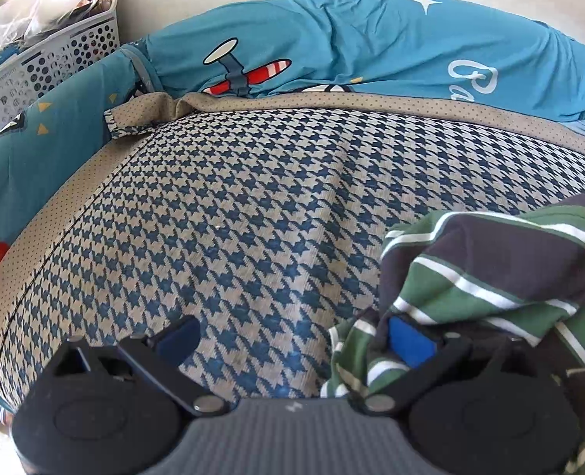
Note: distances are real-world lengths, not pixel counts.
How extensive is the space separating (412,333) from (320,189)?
6.99 inches

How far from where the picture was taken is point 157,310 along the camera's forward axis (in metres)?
0.207

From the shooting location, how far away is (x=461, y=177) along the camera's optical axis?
25.7cm

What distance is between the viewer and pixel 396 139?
0.310m

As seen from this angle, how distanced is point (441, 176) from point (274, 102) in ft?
0.868

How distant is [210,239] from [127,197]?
151mm

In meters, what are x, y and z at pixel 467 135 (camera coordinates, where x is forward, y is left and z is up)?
(0.301, -0.219, 0.131)

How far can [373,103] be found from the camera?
360mm

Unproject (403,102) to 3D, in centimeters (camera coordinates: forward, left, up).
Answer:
(34.7, -15.2, 18.8)

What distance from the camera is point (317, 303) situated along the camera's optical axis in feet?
0.628

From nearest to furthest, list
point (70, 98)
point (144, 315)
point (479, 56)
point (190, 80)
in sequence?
point (144, 315) < point (479, 56) < point (70, 98) < point (190, 80)

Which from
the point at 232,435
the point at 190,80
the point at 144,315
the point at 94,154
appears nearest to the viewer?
the point at 232,435

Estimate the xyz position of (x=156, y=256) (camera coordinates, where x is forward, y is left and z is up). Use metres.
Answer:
(0.246, 0.126, -0.017)

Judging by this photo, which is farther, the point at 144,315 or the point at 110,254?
the point at 110,254

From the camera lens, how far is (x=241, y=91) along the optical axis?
0.433 metres

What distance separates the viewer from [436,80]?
33.0cm

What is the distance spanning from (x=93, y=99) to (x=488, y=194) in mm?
573

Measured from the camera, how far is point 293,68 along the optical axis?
15.41 inches

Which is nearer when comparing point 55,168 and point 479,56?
point 479,56

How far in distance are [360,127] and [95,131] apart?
419 mm

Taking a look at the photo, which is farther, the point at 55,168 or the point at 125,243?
the point at 55,168

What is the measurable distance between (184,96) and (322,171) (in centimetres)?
33.6

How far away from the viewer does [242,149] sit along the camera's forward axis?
0.337 m
